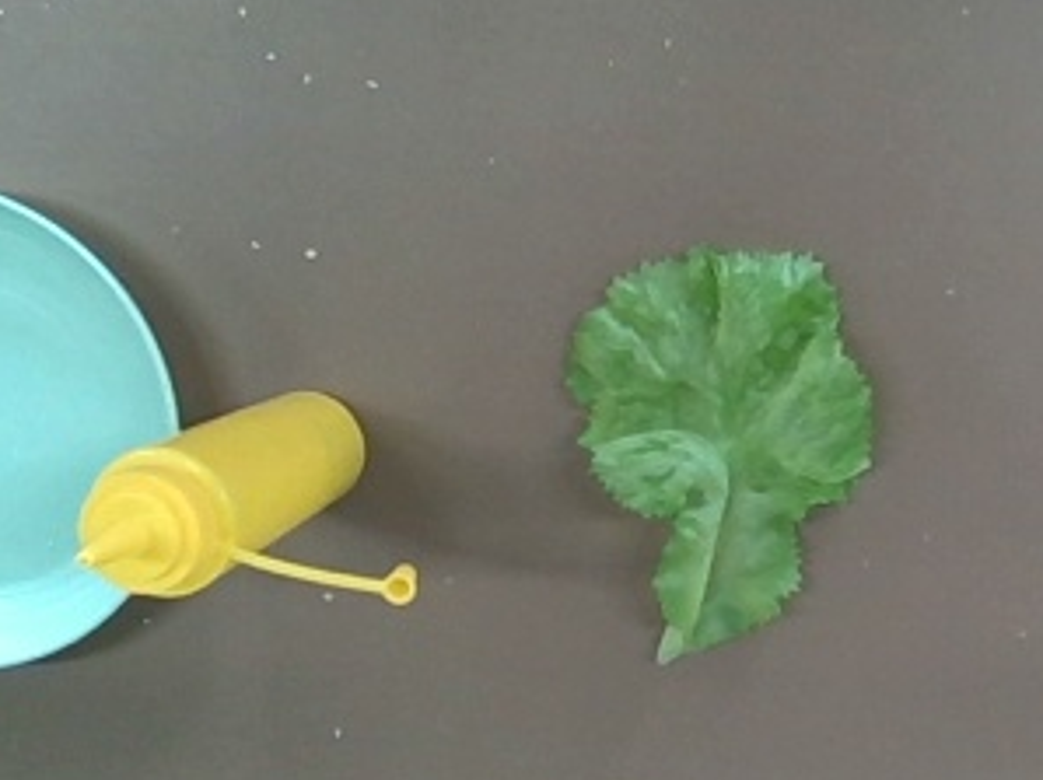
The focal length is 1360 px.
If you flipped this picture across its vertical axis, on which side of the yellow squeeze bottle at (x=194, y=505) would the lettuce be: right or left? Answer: Left.
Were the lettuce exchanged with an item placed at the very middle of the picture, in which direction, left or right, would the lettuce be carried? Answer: Left.
